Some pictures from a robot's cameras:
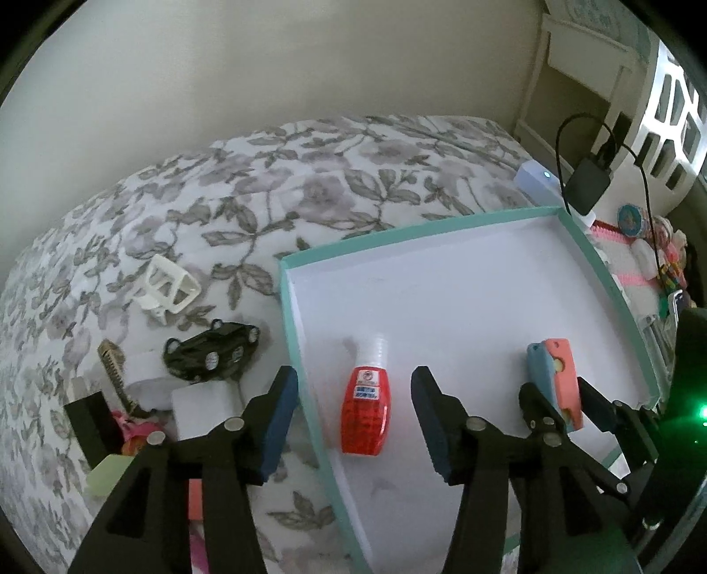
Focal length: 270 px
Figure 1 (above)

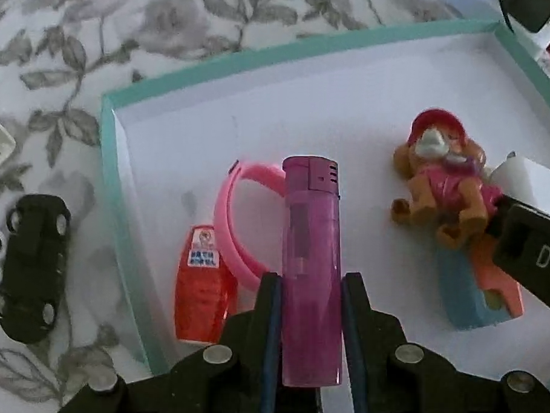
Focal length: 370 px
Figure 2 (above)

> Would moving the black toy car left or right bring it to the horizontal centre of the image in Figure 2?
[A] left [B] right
[B]
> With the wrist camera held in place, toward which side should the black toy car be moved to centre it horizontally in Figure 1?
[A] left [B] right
[B]
